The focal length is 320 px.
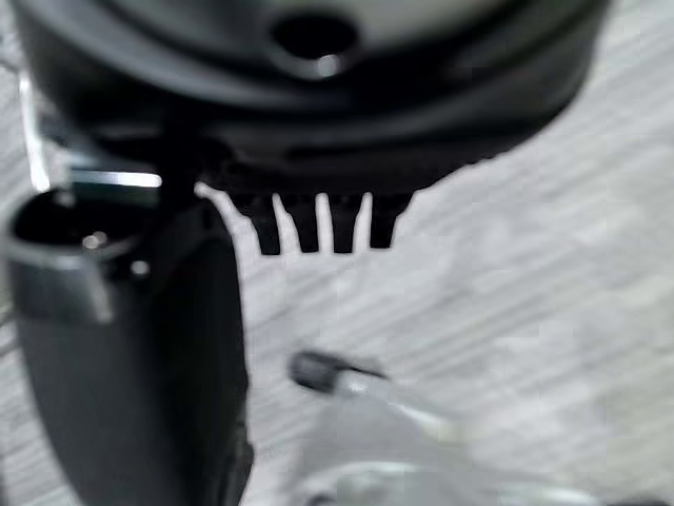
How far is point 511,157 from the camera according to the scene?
58.4 cm

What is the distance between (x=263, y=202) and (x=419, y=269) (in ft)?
1.684

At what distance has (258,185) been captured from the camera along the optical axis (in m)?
0.073

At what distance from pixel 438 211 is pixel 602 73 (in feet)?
1.209

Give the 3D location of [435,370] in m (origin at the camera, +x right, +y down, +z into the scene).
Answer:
(0.175, 0.188, 0.558)

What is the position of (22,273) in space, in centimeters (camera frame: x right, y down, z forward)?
(-5.0, 0.2, 5.0)

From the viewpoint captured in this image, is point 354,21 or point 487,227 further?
point 487,227

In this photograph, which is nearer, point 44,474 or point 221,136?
point 221,136

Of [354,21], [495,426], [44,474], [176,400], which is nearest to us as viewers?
[354,21]

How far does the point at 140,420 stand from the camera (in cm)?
6.1

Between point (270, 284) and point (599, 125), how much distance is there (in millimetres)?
678

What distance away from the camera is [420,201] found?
0.615m

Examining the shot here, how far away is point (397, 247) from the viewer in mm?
612

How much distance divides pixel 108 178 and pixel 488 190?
63.0 cm

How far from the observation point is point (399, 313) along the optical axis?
1.936 feet

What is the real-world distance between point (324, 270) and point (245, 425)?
21.81 inches

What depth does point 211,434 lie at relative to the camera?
2.87 inches

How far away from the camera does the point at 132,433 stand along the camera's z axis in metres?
0.061

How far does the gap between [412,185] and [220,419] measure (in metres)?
0.074

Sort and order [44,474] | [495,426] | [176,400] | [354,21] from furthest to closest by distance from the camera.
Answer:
[44,474], [495,426], [176,400], [354,21]

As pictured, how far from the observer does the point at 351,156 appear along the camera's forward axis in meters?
0.063

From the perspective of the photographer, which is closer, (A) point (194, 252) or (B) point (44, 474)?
(A) point (194, 252)

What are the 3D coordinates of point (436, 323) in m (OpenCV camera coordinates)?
(0.181, 0.108, 0.571)
